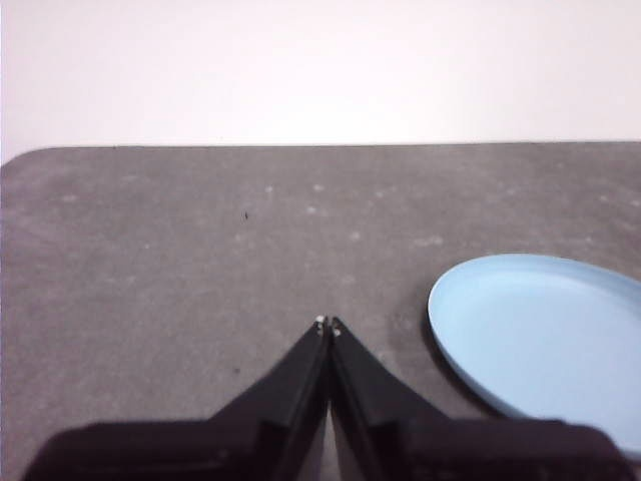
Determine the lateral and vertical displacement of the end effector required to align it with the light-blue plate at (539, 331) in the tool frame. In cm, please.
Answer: Right by 16.4cm; down by 11.8cm
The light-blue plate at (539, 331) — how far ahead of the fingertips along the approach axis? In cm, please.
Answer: 19.4cm
